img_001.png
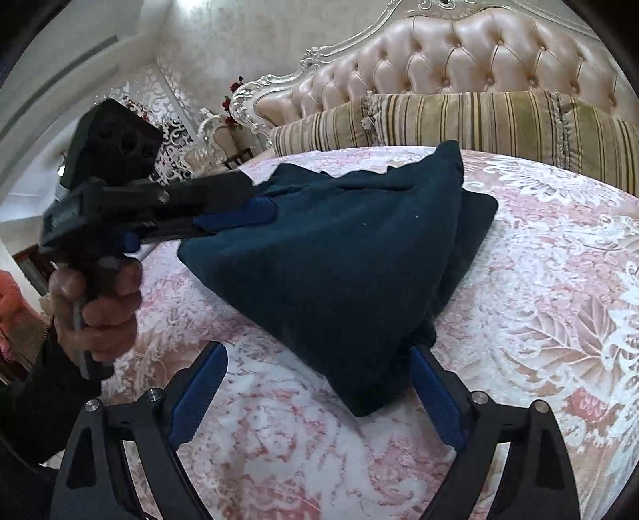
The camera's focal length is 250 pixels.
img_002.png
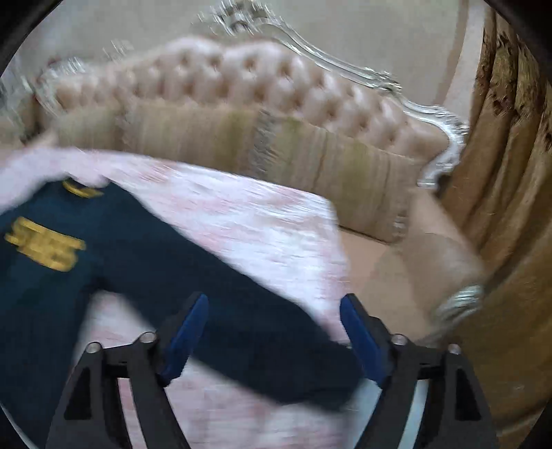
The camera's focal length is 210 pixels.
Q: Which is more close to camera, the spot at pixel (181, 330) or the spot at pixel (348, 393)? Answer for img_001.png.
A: The spot at pixel (348, 393) is in front.
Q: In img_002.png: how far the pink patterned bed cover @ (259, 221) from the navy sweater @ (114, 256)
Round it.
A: Estimated: 22 centimetres.
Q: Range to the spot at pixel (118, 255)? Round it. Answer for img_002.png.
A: Its depth is about 22 centimetres.
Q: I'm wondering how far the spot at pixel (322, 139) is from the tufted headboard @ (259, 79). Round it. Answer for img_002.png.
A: My estimate is 31 centimetres.
